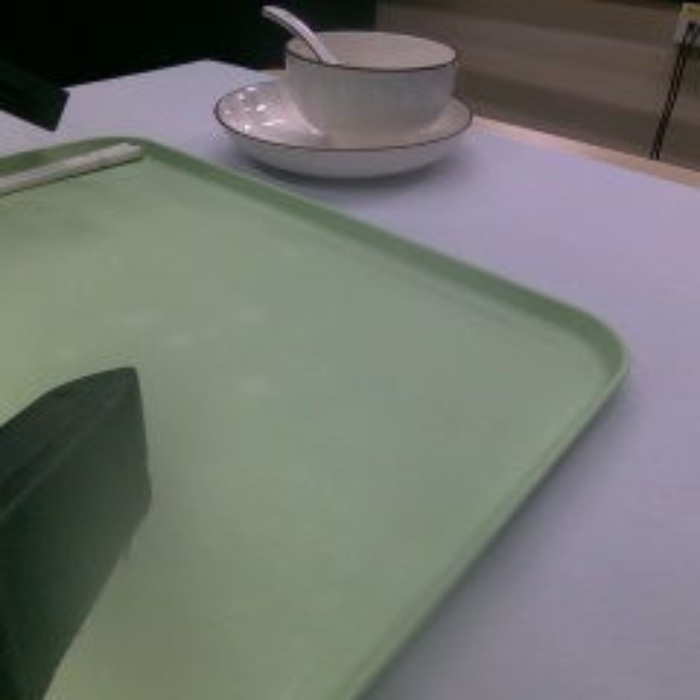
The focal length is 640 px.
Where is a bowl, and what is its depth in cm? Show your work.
Location: (368, 97)
Endpoints: (290, 87), (450, 87)
Span in the image = 450 - 290 = 160 px
Real span ~ 10.1 cm
Depth = focal length * real span / span in the image = 640 * 10.1 / 160 = 40.4 cm
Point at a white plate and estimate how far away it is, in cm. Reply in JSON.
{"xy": [258, 115], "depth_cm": 47.0}
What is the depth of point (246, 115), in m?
0.459
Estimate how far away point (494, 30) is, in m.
1.555
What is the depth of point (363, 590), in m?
0.174
